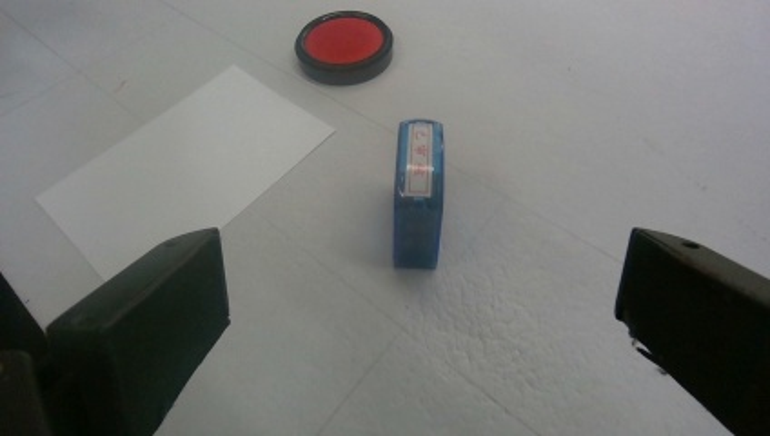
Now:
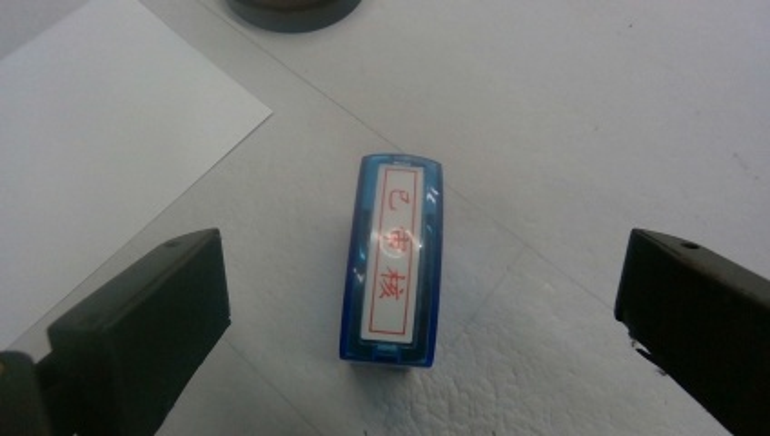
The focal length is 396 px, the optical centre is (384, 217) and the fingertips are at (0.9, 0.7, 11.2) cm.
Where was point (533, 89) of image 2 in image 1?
[506, 109]
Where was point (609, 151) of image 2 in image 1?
[558, 141]
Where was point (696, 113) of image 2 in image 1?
[617, 117]
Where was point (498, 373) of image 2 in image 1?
[492, 270]
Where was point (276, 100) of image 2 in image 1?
[337, 124]
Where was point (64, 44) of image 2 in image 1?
[202, 100]
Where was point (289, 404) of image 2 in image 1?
[357, 293]
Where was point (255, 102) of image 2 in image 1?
[323, 125]
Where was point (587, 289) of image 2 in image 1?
[550, 221]
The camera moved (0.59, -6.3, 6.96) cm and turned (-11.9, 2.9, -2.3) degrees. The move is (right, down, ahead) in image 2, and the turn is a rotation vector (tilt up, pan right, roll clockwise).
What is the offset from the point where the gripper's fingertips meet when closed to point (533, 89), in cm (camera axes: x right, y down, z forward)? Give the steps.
In image 1: (506, 109)
Lens distortion: small
With the camera's turn undone = (506, 109) rotated by (11.9, -2.9, 2.3) degrees = (500, 22)
Parallax in y = 22 − 89 = -67 px
Pixels from centre = 22 − 217 = -195 px
Depth = (focal length × move down − pixels from centre × move ahead) / parallax = (396 × (-6.3) − (-195) × 6.96) / (-67) = (-2494.8 − (-1357.2)) / (-67) = -1137.6 / (-67) = 17.0 cm
Right of the camera = (x − centre x) × depth / focal length = (533 − 384) × 17.0 / 396 = 6.4 cm
Down from the camera = (y − centre y) × depth / focal length = (89 − 217) × 17.0 / 396 = -5.5 cm
From the fingertips = (right, down, depth) − fingertips = (6.4, -5.5, 17.0) − (0.9, 0.7, 11.2) = (5.5, -6.2, 5.8) cm
Would the fingertips close on that exact spot? no
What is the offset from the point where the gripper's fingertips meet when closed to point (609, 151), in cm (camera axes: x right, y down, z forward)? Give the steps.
In image 1: (558, 141)
Lens distortion: small
With the camera's turn undone = (558, 141) rotated by (11.9, -2.9, 2.3) degrees = (549, 61)
Parallax in y = 61 − 151 = -90 px
Pixels from centre = 61 − 217 = -156 px
Depth = (focal length × move down − pixels from centre × move ahead) / parallax = (396 × (-6.3) − (-156) × 6.96) / (-90) = (-2494.8 − (-1085.76)) / (-90) = -1409.04 / (-90) = 15.7 cm
Right of the camera = (x − centre x) × depth / focal length = (609 − 384) × 15.7 / 396 = 8.9 cm
Down from the camera = (y − centre y) × depth / focal length = (151 − 217) × 15.7 / 396 = -2.6 cm
From the fingertips = (right, down, depth) − fingertips = (8.9, -2.6, 15.7) − (0.9, 0.7, 11.2) = (8.0, -3.3, 4.5) cm
Would the fingertips close on that exact spot? no
